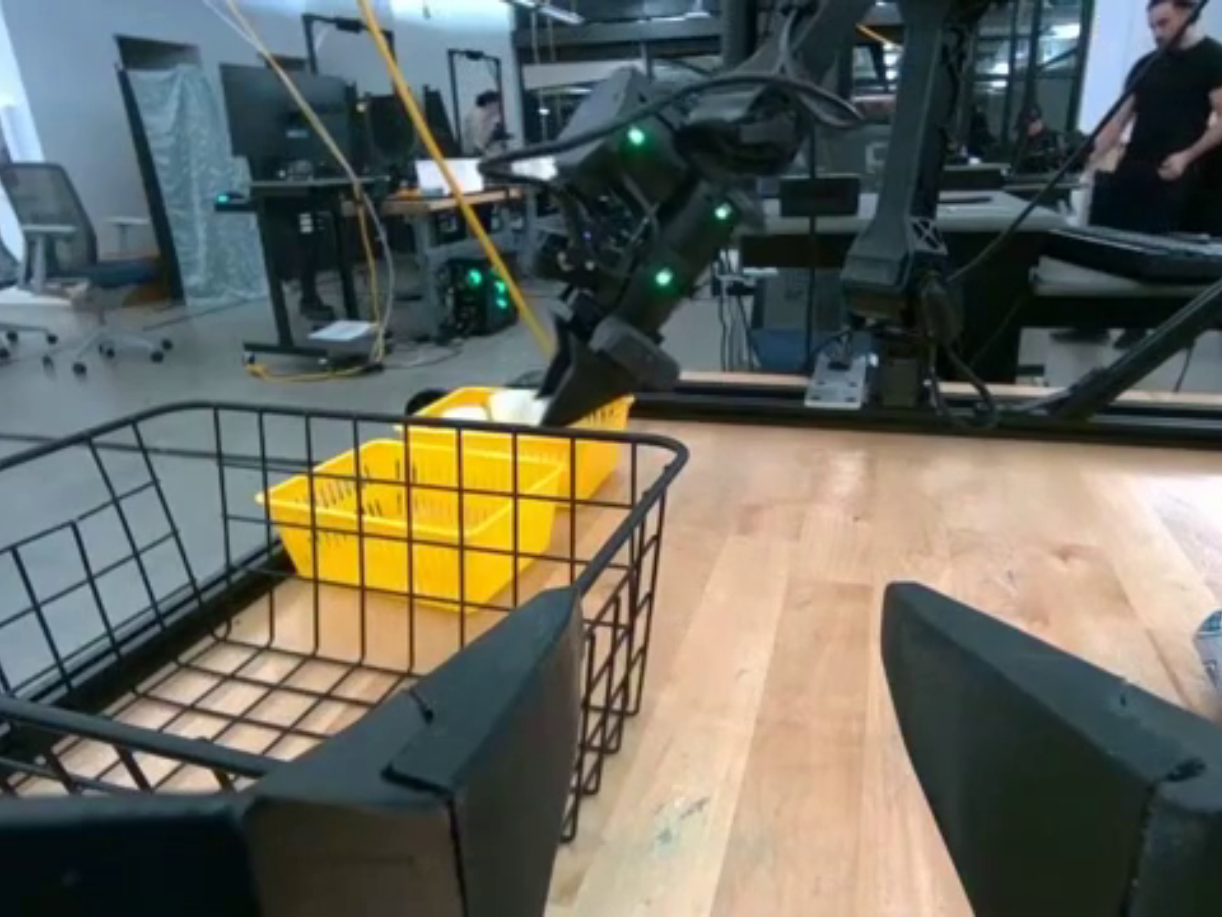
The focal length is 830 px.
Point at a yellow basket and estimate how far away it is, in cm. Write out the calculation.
Position in the image: (507, 520)
Edges: (260, 502), (550, 537)
Apparent span = √((550 - 260)² + (537 - 502)²) = 292 px
Real span ≈ 17.4 cm
Depth = focal length × real span / apparent span = 830 × 17.4 / 292 = 49.5 cm
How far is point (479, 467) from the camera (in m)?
0.548
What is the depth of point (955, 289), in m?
0.713
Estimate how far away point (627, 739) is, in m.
0.374
